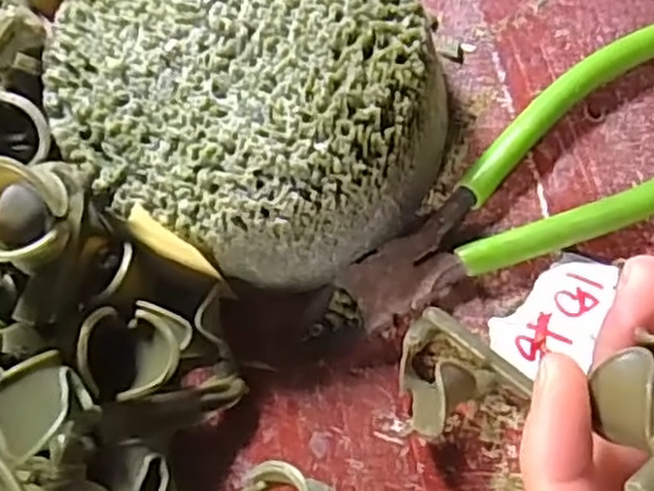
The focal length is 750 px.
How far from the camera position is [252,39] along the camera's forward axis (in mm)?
198

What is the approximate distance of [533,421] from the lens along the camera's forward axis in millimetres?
135

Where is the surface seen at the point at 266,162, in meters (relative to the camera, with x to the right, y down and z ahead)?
(-0.014, -0.020, 0.185)

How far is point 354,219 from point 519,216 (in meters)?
0.056

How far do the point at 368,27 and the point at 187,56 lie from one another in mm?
47

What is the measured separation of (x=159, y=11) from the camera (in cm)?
20.2

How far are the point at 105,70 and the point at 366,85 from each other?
6.8cm

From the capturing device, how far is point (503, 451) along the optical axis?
0.199 m

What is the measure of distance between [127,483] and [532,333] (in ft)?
0.370

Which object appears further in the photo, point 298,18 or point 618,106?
point 618,106

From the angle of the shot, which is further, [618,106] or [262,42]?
[618,106]

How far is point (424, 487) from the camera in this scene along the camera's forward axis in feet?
0.653

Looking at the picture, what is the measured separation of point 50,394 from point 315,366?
2.76 inches

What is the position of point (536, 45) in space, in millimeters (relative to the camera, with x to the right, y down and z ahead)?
(68, -65, 237)

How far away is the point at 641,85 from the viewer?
227mm

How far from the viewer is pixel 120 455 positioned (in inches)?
7.46

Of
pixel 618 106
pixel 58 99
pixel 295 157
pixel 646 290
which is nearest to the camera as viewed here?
pixel 646 290

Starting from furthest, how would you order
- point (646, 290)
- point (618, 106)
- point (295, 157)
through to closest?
1. point (618, 106)
2. point (295, 157)
3. point (646, 290)

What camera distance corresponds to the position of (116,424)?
19.1 cm

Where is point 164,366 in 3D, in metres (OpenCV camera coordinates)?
(-0.040, 0.030, 0.190)

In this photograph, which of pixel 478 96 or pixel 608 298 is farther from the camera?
pixel 478 96

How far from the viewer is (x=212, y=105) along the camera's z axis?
193 millimetres

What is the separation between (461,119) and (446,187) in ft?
0.077
